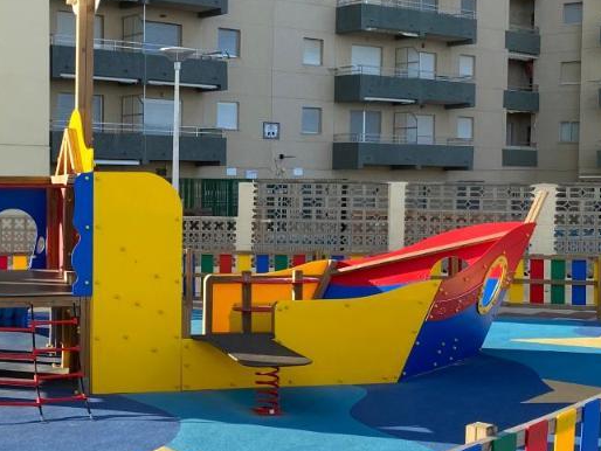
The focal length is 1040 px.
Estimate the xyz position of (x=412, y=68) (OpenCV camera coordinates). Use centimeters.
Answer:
(445, -638, 4306)

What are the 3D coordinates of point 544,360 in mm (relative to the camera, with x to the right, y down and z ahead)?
(3038, 1705, 13538)

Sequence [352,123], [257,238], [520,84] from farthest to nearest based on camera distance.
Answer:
[520,84], [352,123], [257,238]

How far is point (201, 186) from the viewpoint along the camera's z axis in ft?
117

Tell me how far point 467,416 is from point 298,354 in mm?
1692

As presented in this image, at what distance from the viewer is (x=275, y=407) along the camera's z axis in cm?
1003

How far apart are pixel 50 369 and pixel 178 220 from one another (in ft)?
8.39

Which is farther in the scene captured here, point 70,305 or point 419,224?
point 419,224

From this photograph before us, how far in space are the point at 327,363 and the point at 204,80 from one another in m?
24.8

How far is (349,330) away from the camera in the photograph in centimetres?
1147

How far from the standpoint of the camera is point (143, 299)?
35.1 ft

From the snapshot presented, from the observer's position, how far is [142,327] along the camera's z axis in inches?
424

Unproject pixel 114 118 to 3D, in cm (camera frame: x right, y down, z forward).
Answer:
(-635, -365, 3494)

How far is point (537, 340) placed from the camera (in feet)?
50.5

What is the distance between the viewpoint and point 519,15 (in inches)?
1953

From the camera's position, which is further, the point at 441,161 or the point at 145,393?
the point at 441,161

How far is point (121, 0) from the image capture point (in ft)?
112

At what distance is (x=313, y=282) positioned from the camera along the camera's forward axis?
12.4 meters

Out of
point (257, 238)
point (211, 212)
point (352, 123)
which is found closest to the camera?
point (257, 238)

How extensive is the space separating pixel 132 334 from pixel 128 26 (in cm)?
2582

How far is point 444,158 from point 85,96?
3247 cm

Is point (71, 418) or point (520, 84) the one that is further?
point (520, 84)

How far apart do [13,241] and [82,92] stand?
8.46 metres
